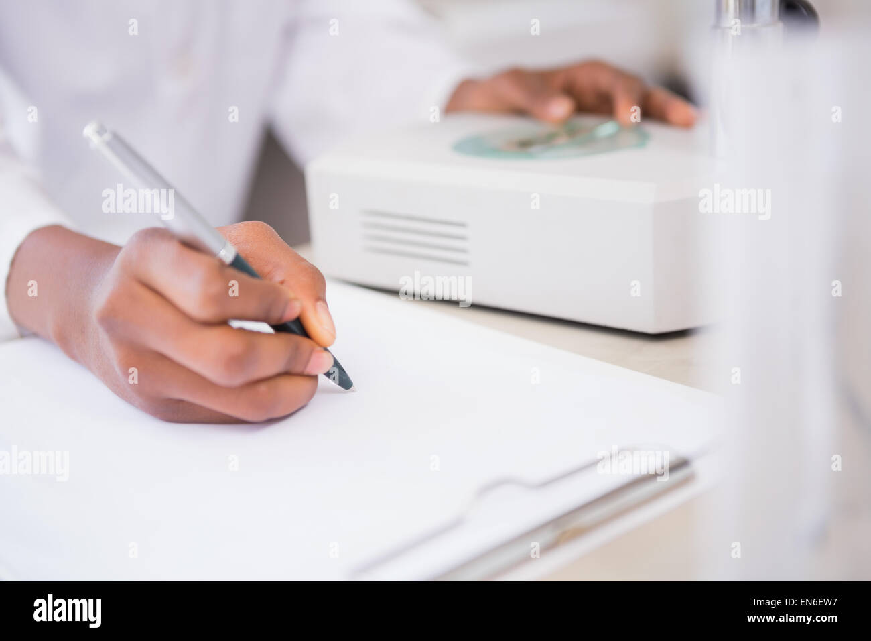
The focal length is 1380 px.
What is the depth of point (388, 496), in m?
0.434
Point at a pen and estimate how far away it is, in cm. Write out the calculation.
Position in the image: (189, 223)
Endpoints: (87, 124), (354, 388)
Apparent size = sqrt((354 - 87)**2 + (388 - 124)**2) = 375 px
Actual size ~ 12.5 cm
Distance from the camera = focal length * actual size / apparent size = 1380 * 12.5 / 375 = 46.0 cm
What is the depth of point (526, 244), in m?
0.614
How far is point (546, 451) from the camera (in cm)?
45.6
